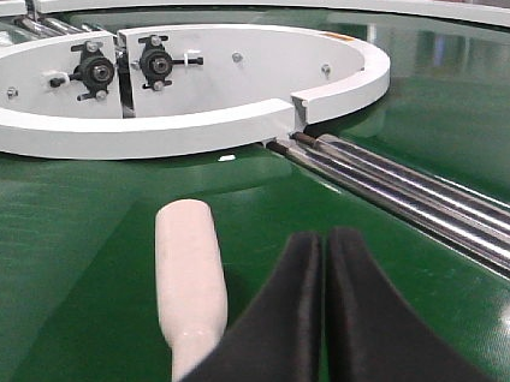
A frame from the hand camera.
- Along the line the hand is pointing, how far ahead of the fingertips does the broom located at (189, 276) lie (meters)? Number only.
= 0.181
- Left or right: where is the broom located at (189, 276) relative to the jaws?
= left
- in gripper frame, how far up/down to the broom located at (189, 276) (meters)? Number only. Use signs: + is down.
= 0.129
